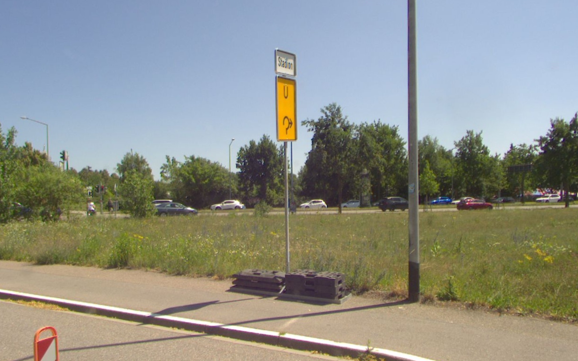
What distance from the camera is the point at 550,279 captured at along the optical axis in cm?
728

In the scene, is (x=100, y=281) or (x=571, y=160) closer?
(x=100, y=281)

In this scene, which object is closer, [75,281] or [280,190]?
[75,281]

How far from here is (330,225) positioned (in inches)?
1032

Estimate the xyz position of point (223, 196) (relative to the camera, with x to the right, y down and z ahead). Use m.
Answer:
(-10.63, 2.44, 74.16)

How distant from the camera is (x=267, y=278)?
6.97 meters

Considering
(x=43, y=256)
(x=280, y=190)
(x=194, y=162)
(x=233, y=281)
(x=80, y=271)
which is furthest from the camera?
(x=280, y=190)

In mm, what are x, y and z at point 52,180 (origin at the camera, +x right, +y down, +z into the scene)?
(-13207, -44, 24978)

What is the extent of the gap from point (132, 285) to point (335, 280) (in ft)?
11.7

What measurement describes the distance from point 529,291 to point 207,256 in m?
5.51

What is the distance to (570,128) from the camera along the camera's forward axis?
55.2m

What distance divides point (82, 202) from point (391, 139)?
55.4m

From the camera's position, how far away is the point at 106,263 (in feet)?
32.2

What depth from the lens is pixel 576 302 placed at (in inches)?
243

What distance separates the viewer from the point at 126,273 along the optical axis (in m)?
8.90

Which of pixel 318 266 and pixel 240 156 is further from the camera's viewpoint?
pixel 240 156

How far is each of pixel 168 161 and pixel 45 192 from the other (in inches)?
1776

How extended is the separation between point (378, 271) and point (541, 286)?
2.69 meters

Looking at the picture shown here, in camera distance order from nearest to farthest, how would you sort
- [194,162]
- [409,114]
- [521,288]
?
[409,114] → [521,288] → [194,162]

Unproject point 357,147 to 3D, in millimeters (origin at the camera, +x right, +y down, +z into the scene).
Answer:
(6792, -3201, 47322)

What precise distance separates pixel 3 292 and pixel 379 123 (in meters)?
71.5

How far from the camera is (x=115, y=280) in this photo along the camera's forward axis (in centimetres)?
820

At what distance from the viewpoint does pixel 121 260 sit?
9.64 metres
